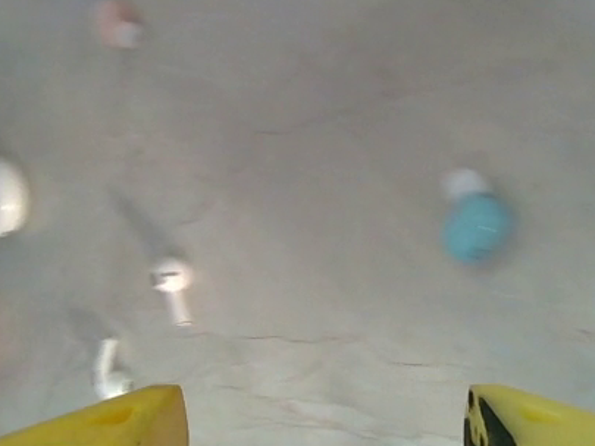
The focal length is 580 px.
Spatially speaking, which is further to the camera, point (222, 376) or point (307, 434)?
point (222, 376)

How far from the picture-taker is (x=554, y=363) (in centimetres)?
16.7

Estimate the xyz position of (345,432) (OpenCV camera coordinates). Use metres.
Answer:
(0.018, 0.078, 0.220)

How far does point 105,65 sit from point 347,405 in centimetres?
19.9

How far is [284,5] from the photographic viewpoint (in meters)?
0.213

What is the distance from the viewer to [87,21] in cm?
29.3

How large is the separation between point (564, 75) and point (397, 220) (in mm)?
69

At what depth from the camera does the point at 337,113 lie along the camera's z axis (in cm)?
20.5

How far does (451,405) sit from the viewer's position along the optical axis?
0.191 m

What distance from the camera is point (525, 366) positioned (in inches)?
6.82

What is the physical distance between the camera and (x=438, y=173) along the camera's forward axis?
0.183 metres

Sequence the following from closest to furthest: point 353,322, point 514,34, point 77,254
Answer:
point 514,34 < point 353,322 < point 77,254

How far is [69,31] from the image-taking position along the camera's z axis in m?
0.304

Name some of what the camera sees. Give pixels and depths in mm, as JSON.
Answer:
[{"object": "loose light-blue earbud", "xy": [476, 225], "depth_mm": 168}]

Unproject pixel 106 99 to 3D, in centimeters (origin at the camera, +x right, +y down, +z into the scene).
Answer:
(-9.6, -6.2, 29.0)

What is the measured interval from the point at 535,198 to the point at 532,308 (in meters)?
0.033

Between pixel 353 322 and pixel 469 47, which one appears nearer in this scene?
pixel 469 47

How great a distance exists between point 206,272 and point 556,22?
0.171 metres
